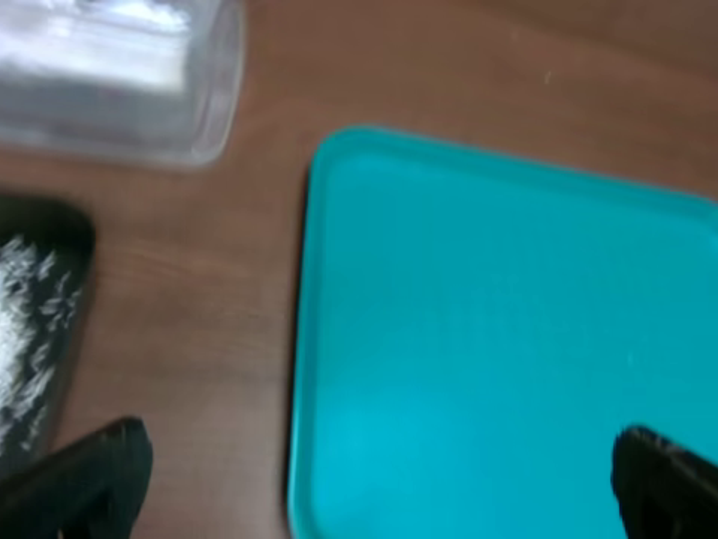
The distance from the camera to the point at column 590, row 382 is thirty-three centimetres.
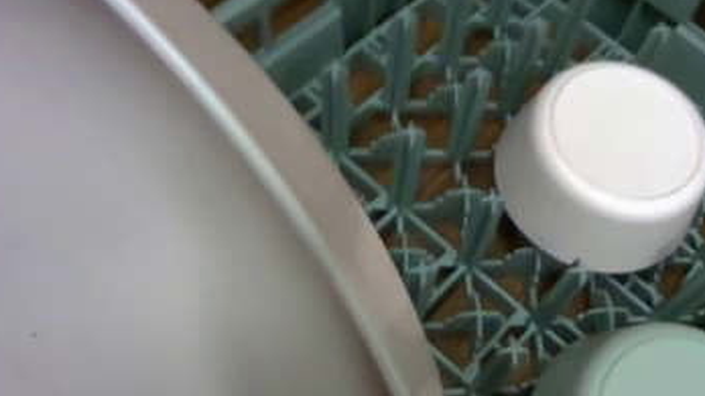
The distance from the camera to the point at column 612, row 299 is thirty-seven centimetres.
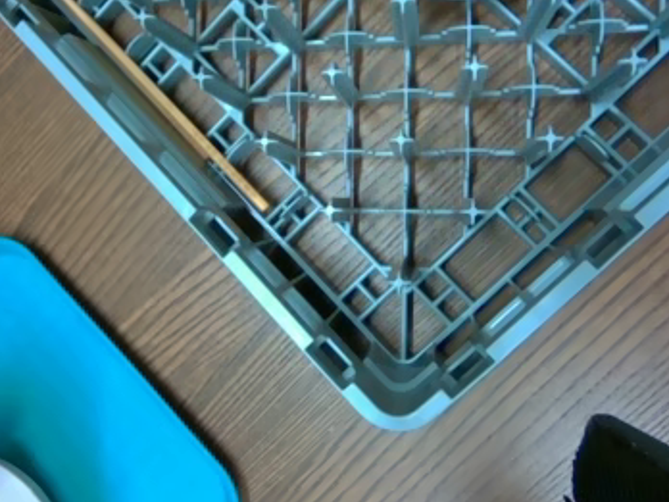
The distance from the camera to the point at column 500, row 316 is thirty-four centimetres.
